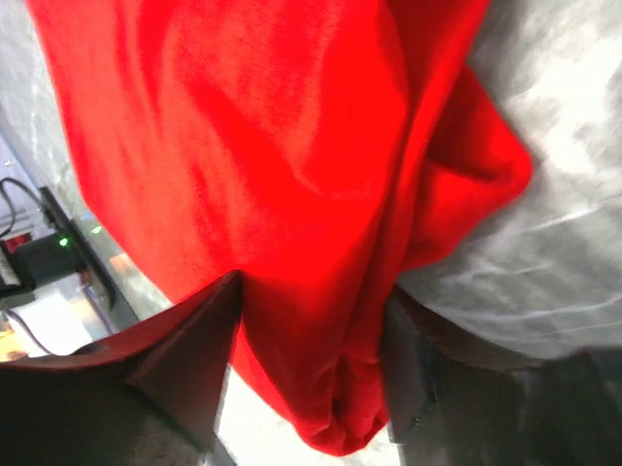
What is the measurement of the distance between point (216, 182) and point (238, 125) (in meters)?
0.027

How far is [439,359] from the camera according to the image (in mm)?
67

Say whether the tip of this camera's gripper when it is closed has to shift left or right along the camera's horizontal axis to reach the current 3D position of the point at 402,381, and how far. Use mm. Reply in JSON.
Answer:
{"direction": "right", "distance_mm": 26}

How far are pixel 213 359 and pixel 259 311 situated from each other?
3.2 cm

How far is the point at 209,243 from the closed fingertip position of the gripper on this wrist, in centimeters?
4.6

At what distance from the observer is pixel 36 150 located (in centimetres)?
51.4

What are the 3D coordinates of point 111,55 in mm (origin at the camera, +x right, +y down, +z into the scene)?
(-101, -85, 184)

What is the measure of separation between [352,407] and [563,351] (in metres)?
0.075

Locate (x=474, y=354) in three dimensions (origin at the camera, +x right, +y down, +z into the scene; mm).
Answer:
(28, 23, 69)

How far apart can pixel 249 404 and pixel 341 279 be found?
0.243 metres

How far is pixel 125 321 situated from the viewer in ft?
1.625

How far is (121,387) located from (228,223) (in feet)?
0.300

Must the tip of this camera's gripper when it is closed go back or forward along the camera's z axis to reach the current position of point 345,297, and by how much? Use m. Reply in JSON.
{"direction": "back", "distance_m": 0.032}

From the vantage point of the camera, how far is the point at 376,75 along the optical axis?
9.3cm

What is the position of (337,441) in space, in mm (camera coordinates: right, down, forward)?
(8, 85, 153)

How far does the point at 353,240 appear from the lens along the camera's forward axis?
10.7 centimetres

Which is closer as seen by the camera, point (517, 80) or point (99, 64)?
point (517, 80)

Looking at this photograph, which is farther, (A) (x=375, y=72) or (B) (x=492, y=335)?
(B) (x=492, y=335)

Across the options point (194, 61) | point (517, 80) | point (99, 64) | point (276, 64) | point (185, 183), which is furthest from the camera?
point (99, 64)

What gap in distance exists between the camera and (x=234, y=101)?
5.25 inches

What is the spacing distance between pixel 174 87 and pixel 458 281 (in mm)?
130

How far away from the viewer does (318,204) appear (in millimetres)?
113

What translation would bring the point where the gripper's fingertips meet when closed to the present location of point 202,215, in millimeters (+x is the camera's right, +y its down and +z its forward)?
(-44, -25, 14)

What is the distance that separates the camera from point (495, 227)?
0.361 feet

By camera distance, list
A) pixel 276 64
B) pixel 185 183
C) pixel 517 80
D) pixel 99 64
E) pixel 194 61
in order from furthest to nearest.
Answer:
pixel 99 64 > pixel 185 183 > pixel 194 61 > pixel 276 64 > pixel 517 80

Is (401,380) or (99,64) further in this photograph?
(99,64)

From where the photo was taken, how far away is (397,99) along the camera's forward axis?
0.093 metres
